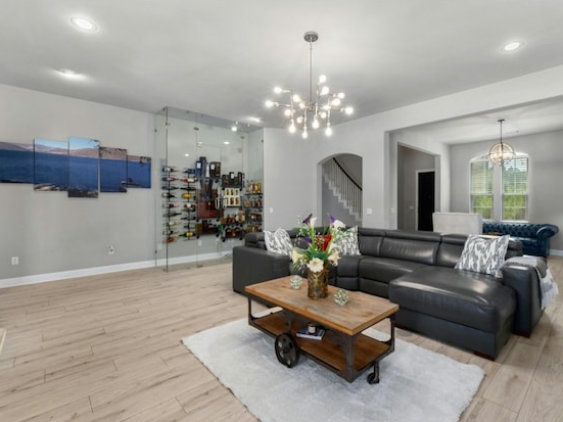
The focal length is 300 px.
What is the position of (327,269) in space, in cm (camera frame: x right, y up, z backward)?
(40, -49, -249)

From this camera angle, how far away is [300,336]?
96.2 inches

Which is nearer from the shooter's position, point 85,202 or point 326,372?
point 326,372

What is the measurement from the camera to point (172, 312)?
12.0 ft

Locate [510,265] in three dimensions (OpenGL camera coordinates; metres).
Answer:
(2.27, -0.54, -2.80)

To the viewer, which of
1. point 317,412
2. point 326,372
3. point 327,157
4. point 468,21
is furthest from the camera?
point 327,157

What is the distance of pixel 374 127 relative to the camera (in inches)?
232

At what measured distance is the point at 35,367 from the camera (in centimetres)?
253

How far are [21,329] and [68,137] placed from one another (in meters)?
3.34

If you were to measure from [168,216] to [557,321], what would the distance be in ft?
20.5

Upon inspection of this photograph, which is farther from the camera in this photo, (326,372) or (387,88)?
(387,88)

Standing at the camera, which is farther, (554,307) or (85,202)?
(85,202)

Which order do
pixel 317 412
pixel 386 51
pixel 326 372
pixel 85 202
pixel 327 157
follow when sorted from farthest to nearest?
1. pixel 327 157
2. pixel 85 202
3. pixel 386 51
4. pixel 326 372
5. pixel 317 412

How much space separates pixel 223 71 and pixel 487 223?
741cm

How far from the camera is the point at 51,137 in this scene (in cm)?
514

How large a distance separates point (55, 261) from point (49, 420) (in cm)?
404

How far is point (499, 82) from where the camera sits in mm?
4105

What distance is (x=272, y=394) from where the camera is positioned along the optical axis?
2.03 meters

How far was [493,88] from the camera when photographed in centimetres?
418

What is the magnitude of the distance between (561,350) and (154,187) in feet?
21.2

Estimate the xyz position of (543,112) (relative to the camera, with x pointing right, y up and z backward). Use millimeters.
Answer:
(5033, 1884, -5414)

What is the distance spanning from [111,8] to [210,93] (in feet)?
6.96

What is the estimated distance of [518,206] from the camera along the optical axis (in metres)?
7.48
